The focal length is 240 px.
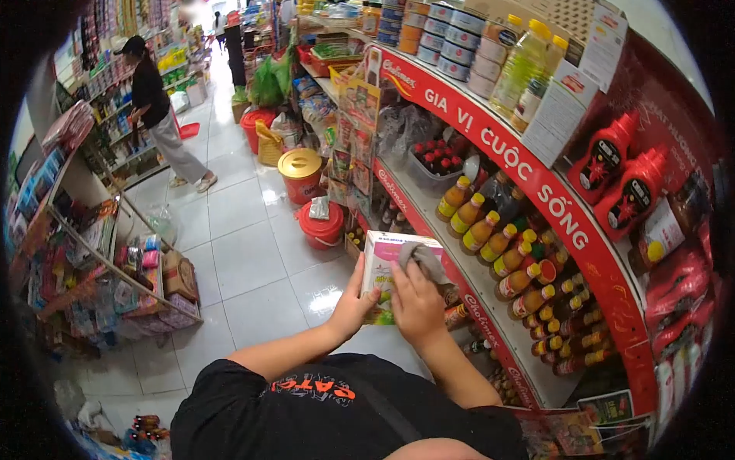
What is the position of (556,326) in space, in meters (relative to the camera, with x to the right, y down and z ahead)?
(0.505, 0.267, 0.443)

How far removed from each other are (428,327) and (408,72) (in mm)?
552

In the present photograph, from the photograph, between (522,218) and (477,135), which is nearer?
(477,135)

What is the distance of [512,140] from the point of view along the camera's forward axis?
32.5 centimetres

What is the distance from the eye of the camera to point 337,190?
3.465 feet

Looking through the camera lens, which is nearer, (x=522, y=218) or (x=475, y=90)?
(x=475, y=90)

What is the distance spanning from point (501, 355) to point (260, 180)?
212.7cm

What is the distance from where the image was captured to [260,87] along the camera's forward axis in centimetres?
184.0

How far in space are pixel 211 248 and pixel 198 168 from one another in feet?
2.840

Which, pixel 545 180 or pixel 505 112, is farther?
pixel 505 112

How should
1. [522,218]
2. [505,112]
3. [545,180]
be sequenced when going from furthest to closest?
1. [522,218]
2. [505,112]
3. [545,180]

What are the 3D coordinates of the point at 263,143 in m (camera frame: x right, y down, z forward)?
(-0.947, -0.774, 1.911)

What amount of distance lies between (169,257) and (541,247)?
176.6 centimetres

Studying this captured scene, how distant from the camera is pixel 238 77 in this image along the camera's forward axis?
7.546ft

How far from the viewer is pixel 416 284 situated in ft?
1.035

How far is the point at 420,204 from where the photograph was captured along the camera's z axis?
0.704 metres

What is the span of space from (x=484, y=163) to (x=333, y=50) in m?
1.249

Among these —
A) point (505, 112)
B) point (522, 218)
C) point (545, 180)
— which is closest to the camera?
point (545, 180)

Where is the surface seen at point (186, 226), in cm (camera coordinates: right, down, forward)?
(-153.6, -0.7, 158.2)

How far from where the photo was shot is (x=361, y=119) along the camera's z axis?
2.472 ft

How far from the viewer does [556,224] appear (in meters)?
0.297

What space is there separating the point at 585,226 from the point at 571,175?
0.088 meters

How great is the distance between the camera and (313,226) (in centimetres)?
143.1
